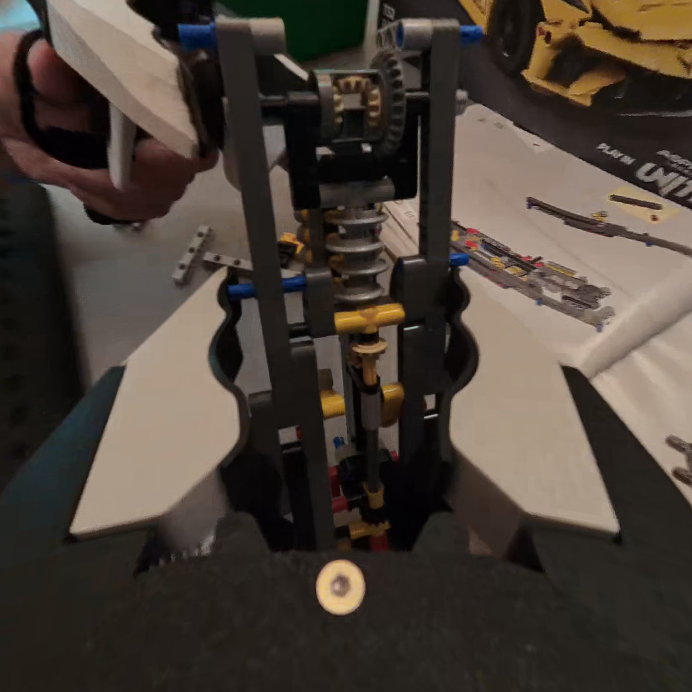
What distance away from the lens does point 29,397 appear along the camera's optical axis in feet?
0.776

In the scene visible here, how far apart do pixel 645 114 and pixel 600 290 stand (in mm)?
150

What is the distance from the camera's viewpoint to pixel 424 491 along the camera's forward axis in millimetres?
148

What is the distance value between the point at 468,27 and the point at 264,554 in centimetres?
13.1

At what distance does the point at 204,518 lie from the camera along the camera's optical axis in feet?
0.229

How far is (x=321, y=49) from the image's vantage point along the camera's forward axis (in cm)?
42.6

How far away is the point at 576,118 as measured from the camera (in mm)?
327

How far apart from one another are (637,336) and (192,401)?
0.902ft

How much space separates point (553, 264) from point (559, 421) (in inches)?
9.76

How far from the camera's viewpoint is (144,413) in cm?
8.0

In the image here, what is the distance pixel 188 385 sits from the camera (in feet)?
0.279

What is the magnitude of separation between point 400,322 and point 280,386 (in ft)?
0.146

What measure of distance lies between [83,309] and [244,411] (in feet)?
0.885

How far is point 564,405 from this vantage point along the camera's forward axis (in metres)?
0.081

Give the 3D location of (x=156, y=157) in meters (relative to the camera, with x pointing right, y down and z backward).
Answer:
(-0.092, -0.092, -0.187)

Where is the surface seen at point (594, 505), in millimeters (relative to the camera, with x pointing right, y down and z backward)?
(39, 24, -65)

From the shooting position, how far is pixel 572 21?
285mm

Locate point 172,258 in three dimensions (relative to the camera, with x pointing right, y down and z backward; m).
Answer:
(-0.135, -0.070, -0.307)
